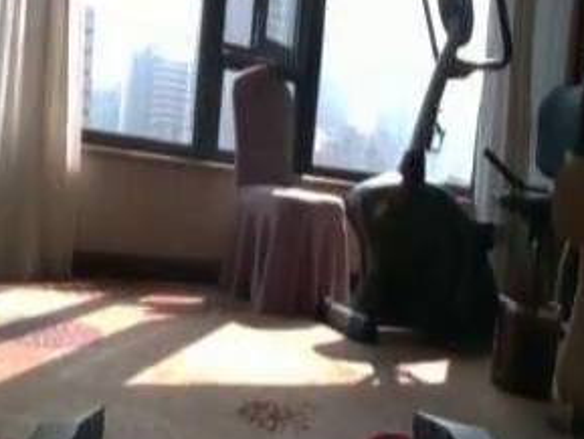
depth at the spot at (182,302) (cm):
299
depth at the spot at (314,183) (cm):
391
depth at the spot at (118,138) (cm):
332
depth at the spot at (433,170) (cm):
433
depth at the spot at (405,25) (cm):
418
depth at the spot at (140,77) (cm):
335
